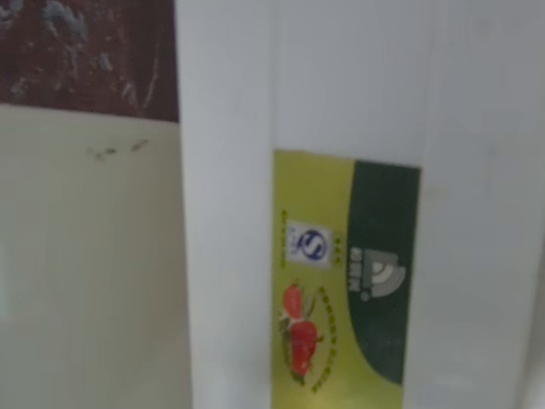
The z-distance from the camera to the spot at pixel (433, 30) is 7.8 centimetres.
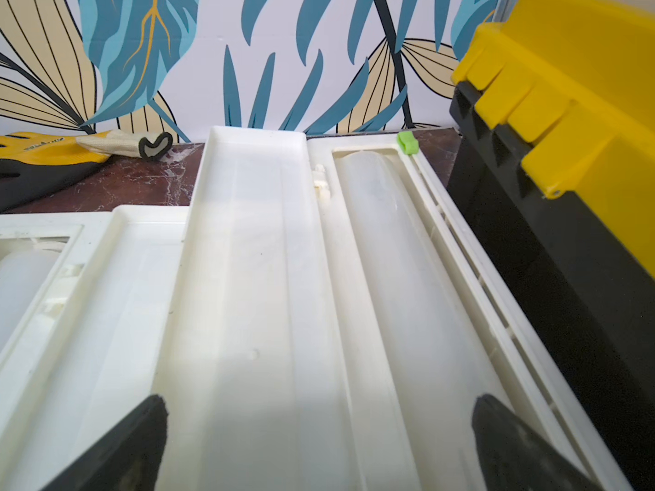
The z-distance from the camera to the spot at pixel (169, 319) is 13.9 centimetres.
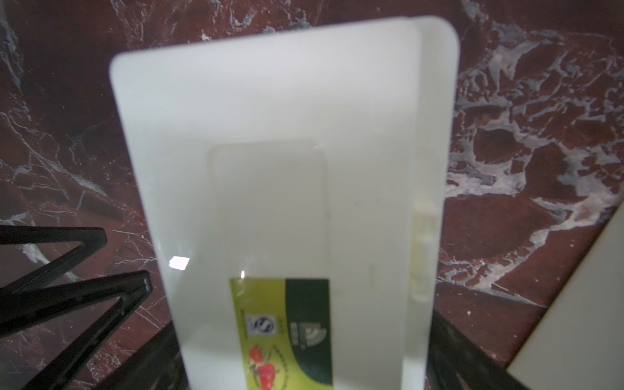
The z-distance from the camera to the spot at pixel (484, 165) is 13.9 centimetres.
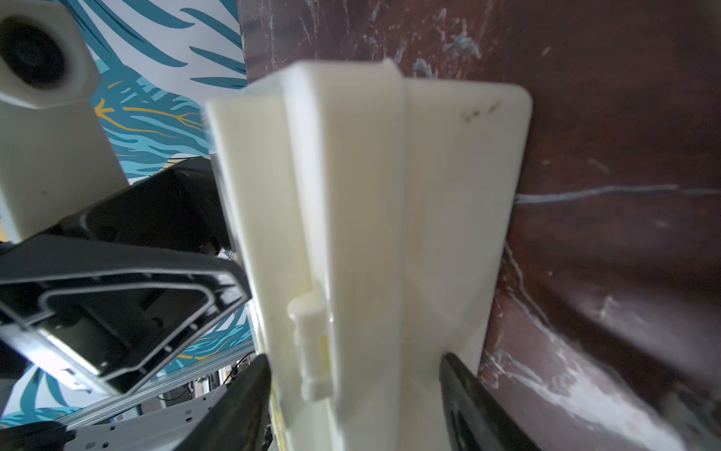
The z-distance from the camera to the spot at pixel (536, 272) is 9.0 centimetres.
